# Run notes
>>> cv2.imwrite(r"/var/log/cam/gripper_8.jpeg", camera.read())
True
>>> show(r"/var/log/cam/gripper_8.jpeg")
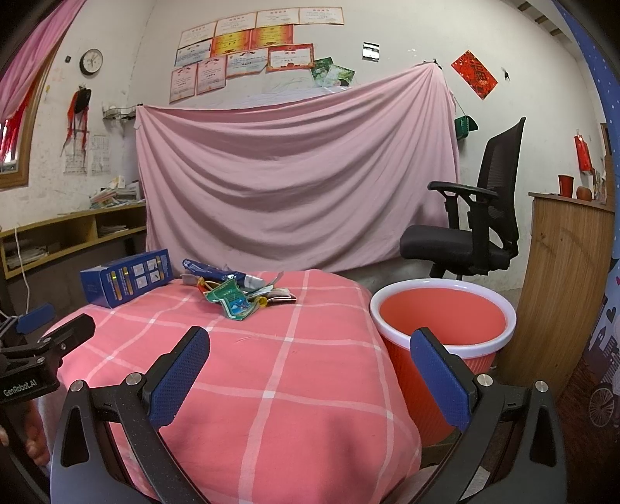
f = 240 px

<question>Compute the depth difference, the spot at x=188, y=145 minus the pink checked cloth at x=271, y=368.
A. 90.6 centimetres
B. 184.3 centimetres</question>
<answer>A</answer>
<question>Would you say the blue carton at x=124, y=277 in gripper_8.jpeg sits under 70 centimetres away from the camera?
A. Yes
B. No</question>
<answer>A</answer>
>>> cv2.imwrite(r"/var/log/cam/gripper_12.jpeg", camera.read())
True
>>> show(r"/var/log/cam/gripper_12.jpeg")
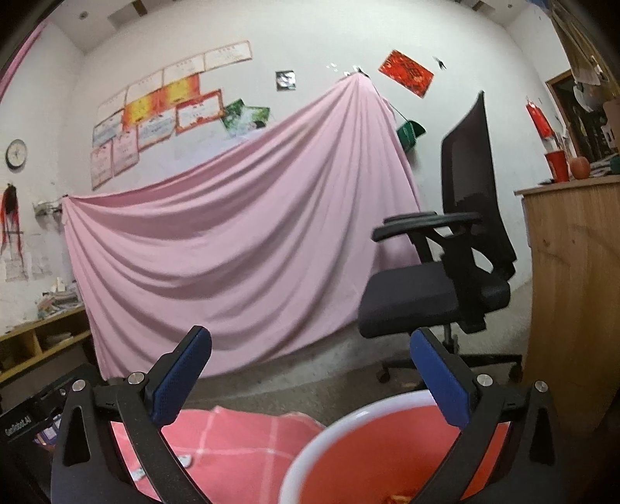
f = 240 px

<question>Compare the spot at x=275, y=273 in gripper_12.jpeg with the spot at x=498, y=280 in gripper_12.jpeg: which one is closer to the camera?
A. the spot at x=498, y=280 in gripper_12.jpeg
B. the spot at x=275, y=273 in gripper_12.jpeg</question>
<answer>A</answer>
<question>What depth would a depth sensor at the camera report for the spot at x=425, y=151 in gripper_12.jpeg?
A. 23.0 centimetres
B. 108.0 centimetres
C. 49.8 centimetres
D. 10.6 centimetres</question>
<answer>B</answer>
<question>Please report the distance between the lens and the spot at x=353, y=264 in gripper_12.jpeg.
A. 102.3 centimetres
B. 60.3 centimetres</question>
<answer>A</answer>
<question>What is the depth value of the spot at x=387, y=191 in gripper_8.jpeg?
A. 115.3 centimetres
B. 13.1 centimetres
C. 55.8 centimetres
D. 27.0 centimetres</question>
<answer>A</answer>
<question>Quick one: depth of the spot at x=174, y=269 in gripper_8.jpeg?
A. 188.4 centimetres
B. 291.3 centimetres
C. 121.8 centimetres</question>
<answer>C</answer>
